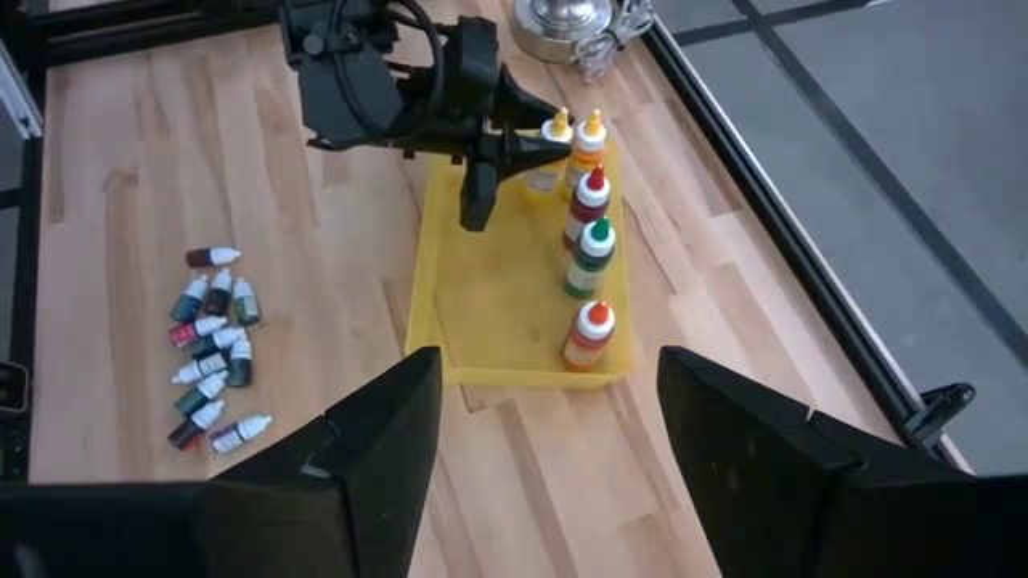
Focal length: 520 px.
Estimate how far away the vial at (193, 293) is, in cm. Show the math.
Physical size ≈ 4.8 cm
Endpoints: (180, 321), (203, 275)
Size in the image = √((203 - 180)² + (321 - 275)²) = 51 px
Distance = focal length · physical size / size in the image = 520 · 4.8 / 51 = 48.9 cm
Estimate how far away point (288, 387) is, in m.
0.47
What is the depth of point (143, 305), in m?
0.50
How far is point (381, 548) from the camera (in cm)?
7.1
